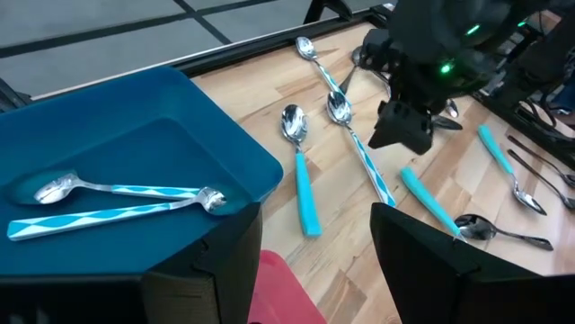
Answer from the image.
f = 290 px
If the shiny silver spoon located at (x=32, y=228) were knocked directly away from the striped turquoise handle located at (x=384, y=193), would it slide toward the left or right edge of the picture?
Left.
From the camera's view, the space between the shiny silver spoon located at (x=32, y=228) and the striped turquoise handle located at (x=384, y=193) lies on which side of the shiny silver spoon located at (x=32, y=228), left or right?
Right.
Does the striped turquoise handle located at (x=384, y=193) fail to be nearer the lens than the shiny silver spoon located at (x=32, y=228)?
Yes.
